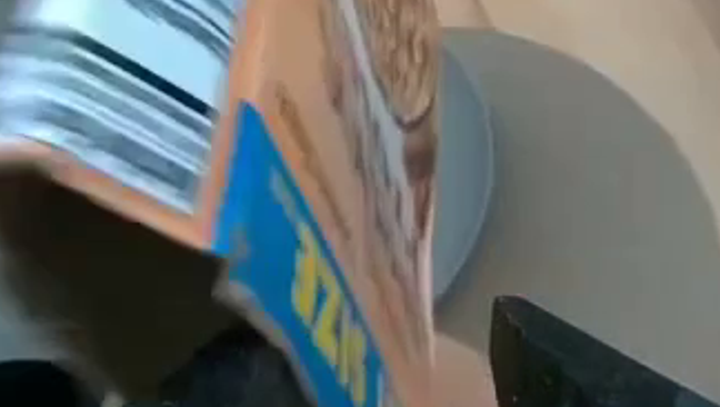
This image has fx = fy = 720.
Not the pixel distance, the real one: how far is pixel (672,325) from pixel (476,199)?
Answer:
128 millimeters.
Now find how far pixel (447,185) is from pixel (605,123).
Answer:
101 millimeters.
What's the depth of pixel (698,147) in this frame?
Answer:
413 millimeters.
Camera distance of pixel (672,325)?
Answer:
384 millimeters.
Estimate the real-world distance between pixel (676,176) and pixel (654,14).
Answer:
111 millimeters.
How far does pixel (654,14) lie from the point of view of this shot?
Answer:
452 millimeters.
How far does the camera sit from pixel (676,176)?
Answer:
411 millimeters.
